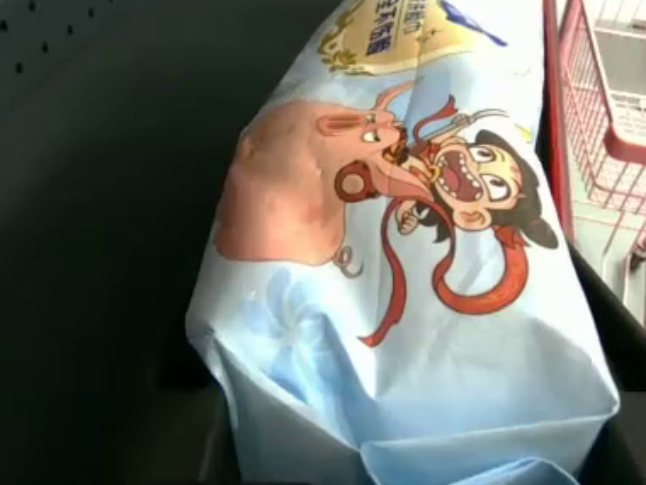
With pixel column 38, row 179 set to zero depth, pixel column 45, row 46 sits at 5 centimetres.
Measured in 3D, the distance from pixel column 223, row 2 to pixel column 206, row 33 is 5 centimetres.
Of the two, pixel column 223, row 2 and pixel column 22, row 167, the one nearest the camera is pixel column 22, row 167.
